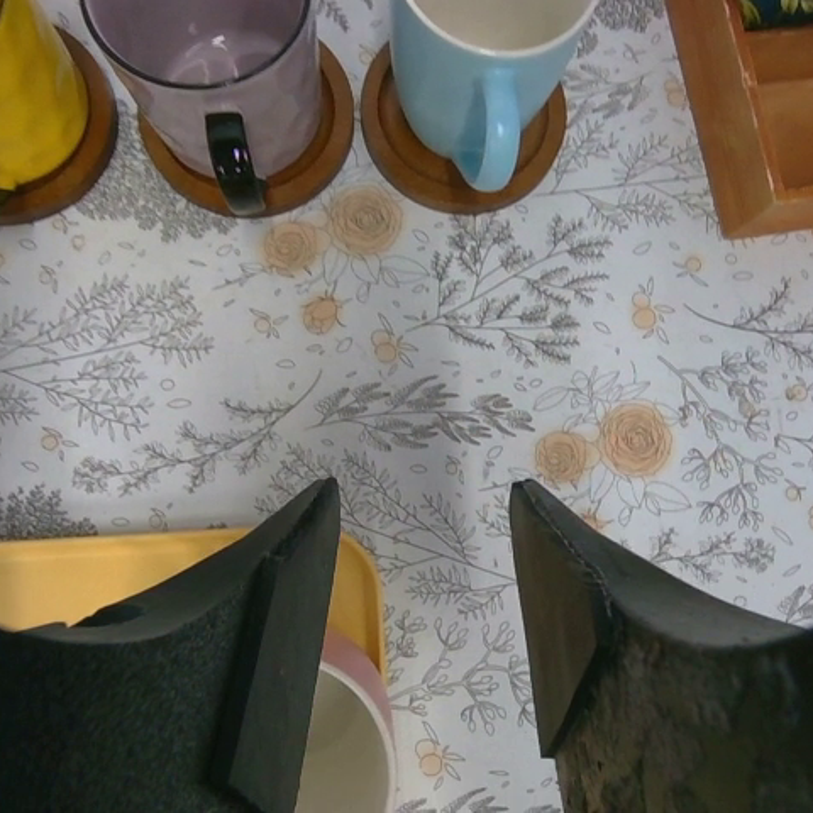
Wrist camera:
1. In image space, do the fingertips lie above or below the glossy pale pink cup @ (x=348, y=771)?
above
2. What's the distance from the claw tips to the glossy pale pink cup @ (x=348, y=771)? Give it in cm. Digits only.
15.5
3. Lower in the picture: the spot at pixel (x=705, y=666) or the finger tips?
the spot at pixel (x=705, y=666)
